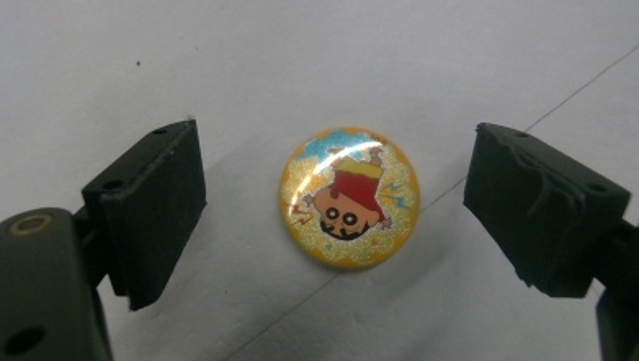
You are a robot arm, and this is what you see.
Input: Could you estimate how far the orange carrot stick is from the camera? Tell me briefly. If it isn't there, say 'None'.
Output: None
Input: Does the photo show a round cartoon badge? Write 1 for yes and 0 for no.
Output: 1
